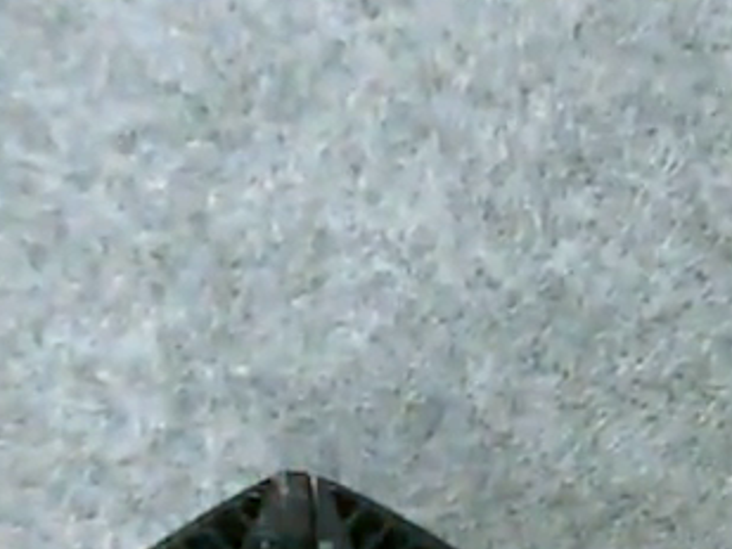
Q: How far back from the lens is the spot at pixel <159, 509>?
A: 125 mm
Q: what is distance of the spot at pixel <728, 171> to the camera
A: 131 mm
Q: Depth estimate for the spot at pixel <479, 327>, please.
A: 128 mm
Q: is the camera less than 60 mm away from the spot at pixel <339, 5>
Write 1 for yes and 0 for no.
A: 0
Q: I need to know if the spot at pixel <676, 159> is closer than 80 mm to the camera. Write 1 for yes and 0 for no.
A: 0
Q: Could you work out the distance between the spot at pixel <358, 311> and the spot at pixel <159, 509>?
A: 33 mm
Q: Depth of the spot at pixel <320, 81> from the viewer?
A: 122 mm
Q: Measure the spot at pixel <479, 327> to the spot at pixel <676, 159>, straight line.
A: 31 mm
